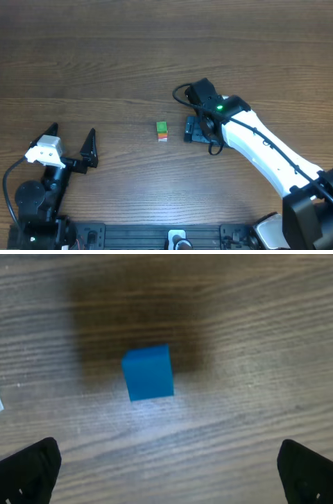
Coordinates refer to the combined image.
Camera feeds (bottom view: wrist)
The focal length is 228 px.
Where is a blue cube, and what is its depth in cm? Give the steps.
Pixel: (148, 372)
Edge pixels: (124, 376), (172, 369)
Apparent span = √((172 − 124)² + (376 − 369)²) = 49 px
True span ≈ 2.6 cm
Depth = focal length × true span ÷ apparent span = 228 × 2.6 ÷ 49 = 12.1 cm
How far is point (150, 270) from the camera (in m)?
0.131
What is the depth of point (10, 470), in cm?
7.1
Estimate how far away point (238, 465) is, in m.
0.183
